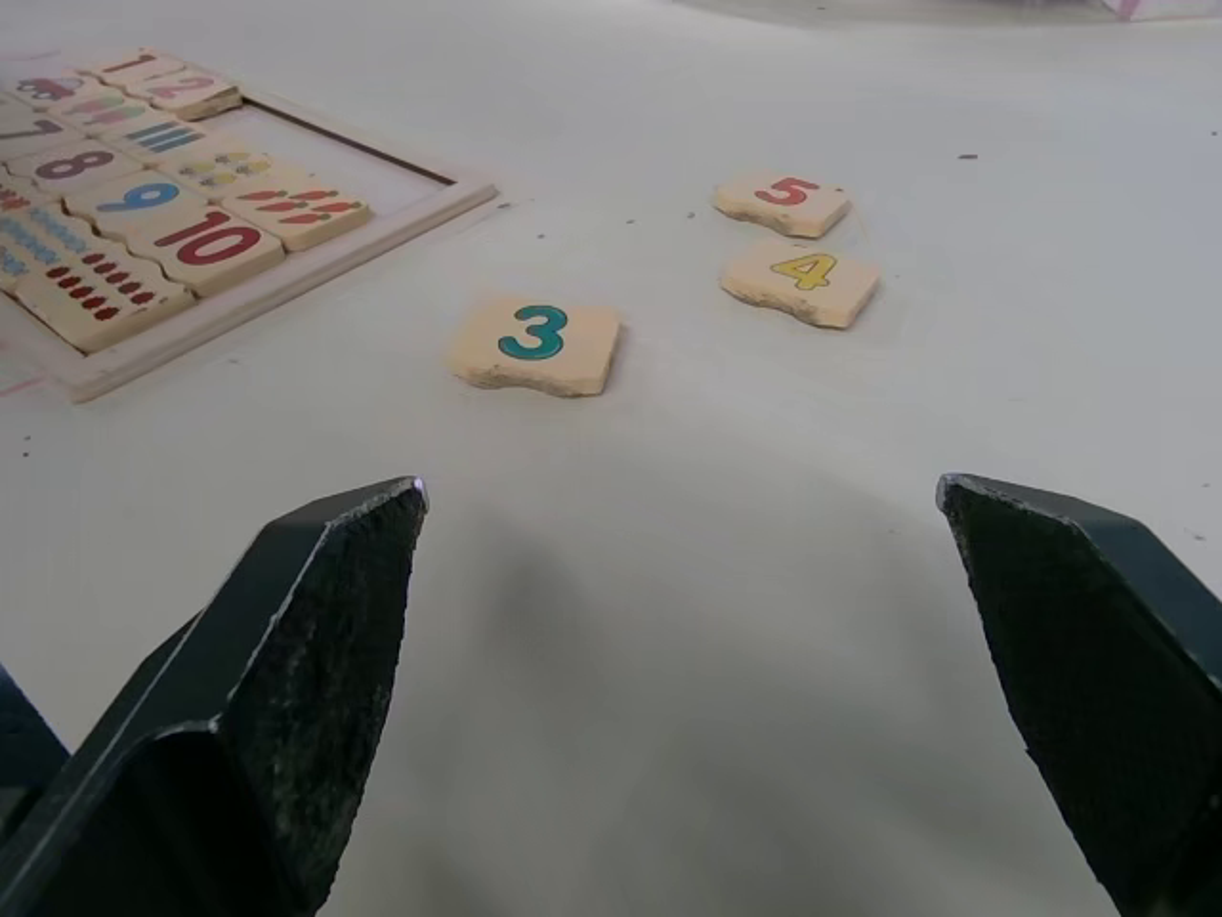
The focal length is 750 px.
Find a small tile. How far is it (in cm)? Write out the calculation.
Position in the image: (548, 348)
Endpoints: (459, 337), (611, 355)
Size in the image = √((611 − 459)² + (355 − 337)²) = 153 px
Physical size ≈ 3.6 cm
Depth = focal length × physical size ÷ size in the image = 750 × 3.6 ÷ 153 = 17.6 cm
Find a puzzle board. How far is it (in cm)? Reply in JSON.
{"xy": [413, 191], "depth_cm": 23.0}
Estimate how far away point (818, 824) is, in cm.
9.9
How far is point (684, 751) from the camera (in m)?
0.107
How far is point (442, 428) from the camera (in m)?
0.156
